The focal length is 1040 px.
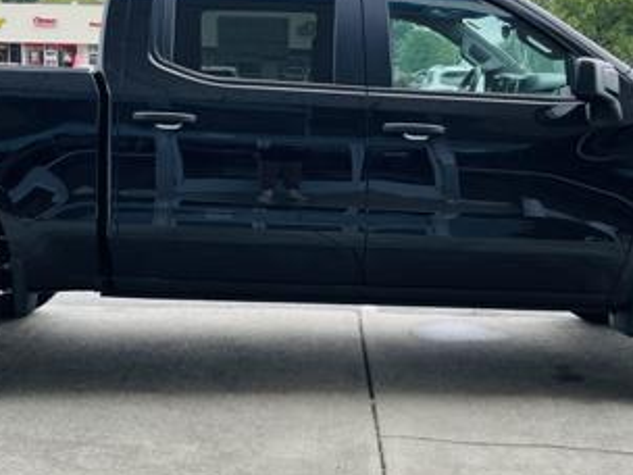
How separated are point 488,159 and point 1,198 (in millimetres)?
2195

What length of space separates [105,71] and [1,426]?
1636 millimetres

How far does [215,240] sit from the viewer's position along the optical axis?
4688 mm

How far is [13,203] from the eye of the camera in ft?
15.2

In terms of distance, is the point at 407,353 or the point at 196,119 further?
the point at 407,353

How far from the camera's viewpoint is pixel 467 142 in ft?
15.3

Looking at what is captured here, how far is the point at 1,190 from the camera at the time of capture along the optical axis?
4.62 meters

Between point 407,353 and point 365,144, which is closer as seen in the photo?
point 365,144

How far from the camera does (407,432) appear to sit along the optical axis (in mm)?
4571

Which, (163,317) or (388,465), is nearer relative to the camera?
(388,465)

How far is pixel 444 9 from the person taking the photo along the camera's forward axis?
481 cm

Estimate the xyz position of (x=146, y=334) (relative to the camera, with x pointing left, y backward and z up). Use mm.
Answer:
(1016, -6188, -579)

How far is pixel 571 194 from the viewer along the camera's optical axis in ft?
15.5

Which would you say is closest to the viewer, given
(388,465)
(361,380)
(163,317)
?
(388,465)

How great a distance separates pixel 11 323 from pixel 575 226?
3.56m

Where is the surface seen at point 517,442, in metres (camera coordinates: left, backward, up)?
(-0.86, -4.48, -0.88)

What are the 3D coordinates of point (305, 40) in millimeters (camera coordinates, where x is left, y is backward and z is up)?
(53, -4714, 893)

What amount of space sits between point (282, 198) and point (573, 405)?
174cm

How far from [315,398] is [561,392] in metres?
1.25

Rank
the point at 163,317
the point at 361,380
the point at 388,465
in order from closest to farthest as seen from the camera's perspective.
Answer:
1. the point at 388,465
2. the point at 361,380
3. the point at 163,317

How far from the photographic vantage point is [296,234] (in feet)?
15.4

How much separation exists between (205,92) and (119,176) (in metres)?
0.53

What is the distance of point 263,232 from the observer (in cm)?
468
